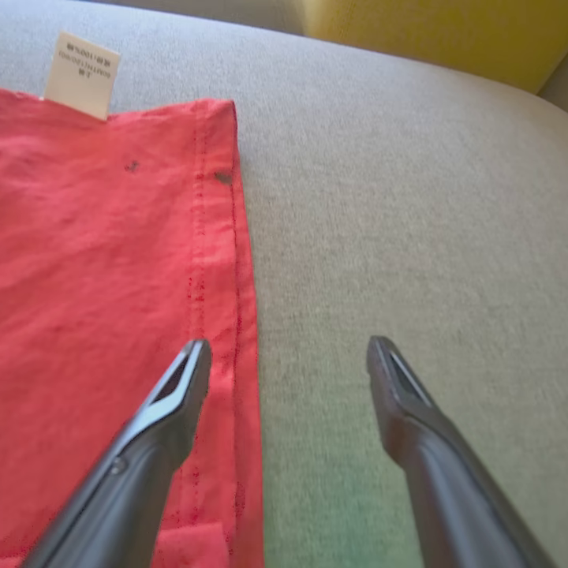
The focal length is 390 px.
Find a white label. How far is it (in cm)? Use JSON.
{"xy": [83, 75], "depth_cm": 16.5}
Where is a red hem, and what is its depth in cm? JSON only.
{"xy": [218, 237], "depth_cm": 15.1}
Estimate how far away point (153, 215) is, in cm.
15.0
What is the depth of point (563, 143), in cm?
30.5
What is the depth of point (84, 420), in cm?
11.1
